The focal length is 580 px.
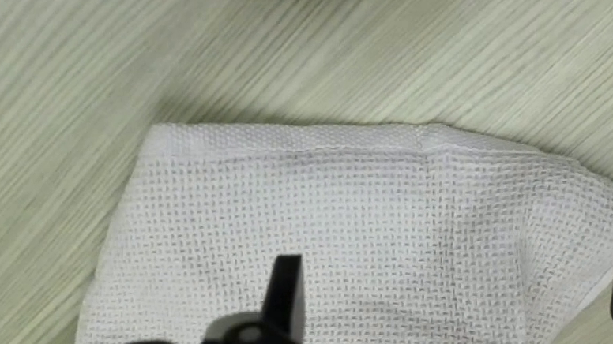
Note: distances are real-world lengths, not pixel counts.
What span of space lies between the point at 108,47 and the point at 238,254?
0.438 ft

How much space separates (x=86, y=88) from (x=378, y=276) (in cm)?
19.6

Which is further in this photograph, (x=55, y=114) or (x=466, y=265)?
(x=55, y=114)

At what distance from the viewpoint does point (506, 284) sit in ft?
1.021

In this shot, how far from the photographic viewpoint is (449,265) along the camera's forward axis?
317 mm

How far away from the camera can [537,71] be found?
0.315 meters

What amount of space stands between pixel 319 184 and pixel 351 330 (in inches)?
3.42

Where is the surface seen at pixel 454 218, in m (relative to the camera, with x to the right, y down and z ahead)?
(0.082, 0.026, 0.313)

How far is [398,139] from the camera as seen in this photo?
1.068ft

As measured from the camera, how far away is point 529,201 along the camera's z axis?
30.7 cm

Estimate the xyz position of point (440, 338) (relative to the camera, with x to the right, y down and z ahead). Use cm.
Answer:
(7.5, 9.4, 31.5)

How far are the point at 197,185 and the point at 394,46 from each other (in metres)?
0.131

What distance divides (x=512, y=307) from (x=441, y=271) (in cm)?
4.3

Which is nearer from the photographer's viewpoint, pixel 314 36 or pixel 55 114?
pixel 314 36

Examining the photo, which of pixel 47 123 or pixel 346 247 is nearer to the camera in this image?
pixel 346 247

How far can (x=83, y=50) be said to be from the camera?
1.086 ft

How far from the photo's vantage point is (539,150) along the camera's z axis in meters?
0.321

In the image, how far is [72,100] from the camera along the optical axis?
1.117 ft

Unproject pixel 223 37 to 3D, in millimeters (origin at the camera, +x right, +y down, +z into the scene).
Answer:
(-45, -73, 323)

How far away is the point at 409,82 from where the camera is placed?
32.3 cm
